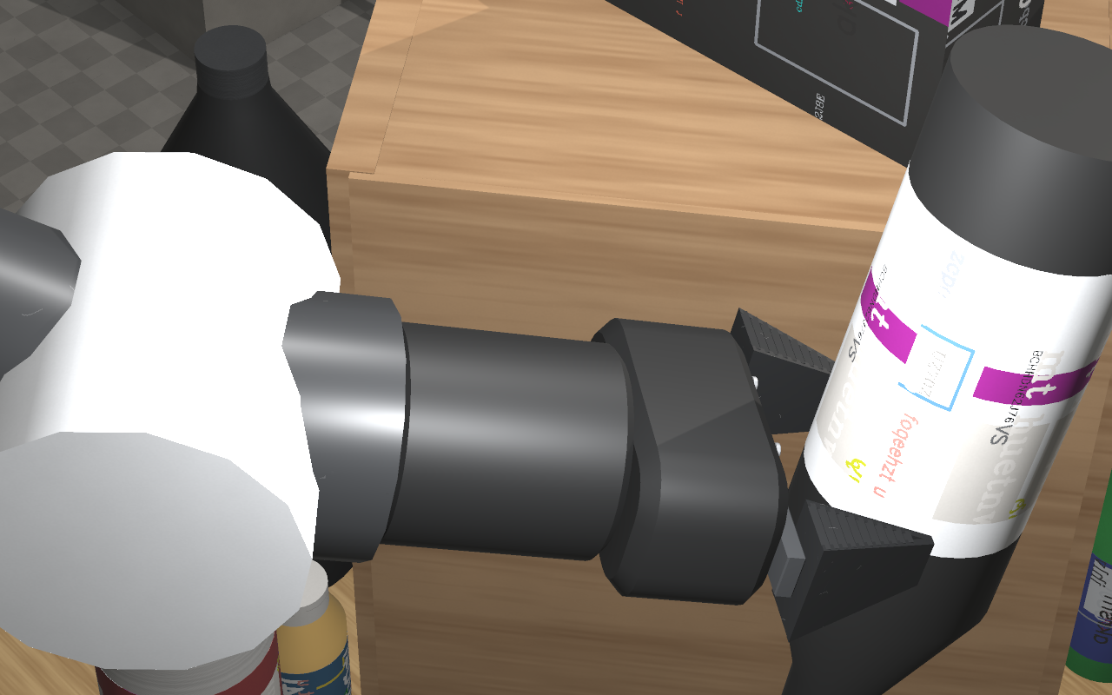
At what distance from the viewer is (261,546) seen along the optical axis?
0.765m

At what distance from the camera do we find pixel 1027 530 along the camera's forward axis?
1070 mm

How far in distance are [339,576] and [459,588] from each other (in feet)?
0.599

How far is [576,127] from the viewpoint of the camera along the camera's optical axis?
3.303ft

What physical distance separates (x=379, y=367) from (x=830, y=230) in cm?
24.0

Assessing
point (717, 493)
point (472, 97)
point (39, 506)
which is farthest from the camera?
point (472, 97)

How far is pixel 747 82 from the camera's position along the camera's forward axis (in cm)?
102.6

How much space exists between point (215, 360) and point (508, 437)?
9.6 centimetres

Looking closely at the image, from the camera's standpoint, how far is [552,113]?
1.012 metres

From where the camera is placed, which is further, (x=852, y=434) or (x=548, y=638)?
(x=548, y=638)

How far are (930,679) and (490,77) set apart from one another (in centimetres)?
33.0

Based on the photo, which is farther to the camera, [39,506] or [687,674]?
[687,674]

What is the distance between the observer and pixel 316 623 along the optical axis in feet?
3.929

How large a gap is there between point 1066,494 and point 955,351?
268mm

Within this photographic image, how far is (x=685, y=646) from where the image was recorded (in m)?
1.152

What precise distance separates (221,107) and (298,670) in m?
0.261

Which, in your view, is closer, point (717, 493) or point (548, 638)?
point (717, 493)

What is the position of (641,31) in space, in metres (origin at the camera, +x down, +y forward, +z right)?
(-0.124, 1.048, 0.033)

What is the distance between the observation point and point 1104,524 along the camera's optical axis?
3.975 feet

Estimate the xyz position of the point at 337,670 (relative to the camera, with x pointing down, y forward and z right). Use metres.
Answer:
(0.147, 1.219, -0.100)

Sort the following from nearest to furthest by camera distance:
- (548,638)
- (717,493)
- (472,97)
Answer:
(717,493)
(472,97)
(548,638)

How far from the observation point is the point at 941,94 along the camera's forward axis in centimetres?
79.1

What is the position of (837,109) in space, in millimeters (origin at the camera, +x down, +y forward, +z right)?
(-89, 1000, 105)
